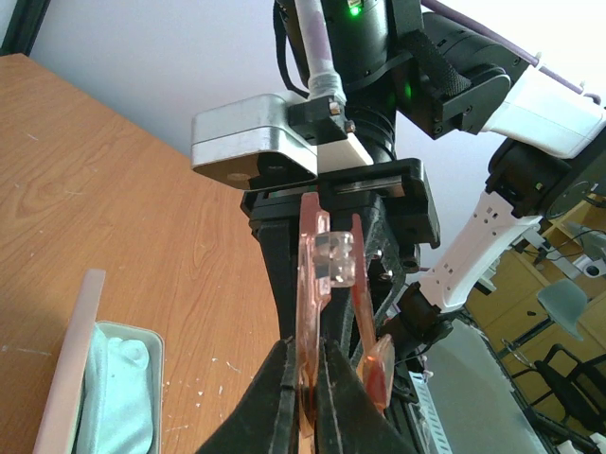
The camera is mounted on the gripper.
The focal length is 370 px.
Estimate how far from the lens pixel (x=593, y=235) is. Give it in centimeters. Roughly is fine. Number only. 94
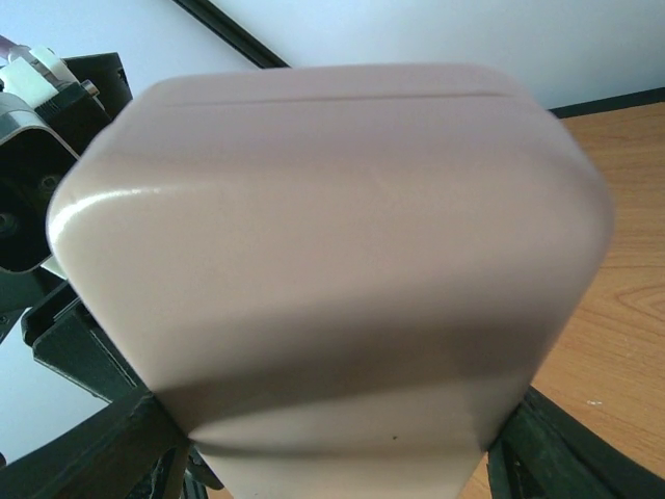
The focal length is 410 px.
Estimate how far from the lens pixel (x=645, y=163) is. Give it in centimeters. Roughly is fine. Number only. 36
